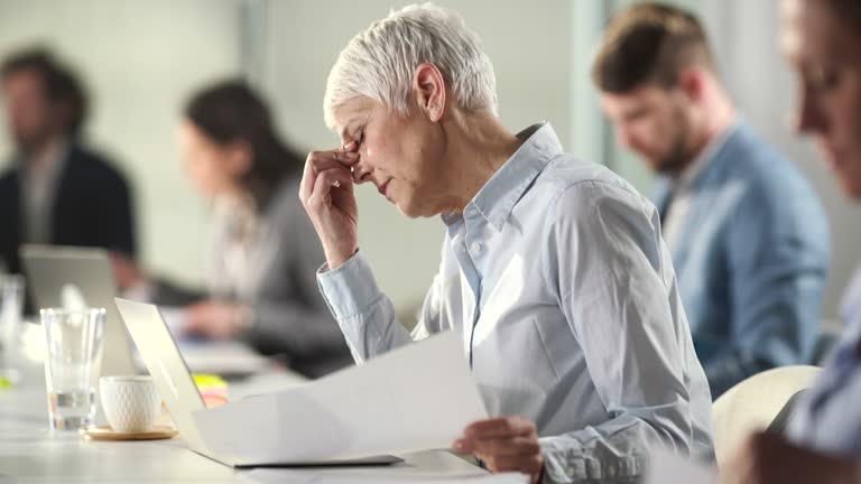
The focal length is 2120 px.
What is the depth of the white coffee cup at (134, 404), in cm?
241.9
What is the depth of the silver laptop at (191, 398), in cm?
222.5
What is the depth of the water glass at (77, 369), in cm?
247.5
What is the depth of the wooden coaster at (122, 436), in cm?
241.2
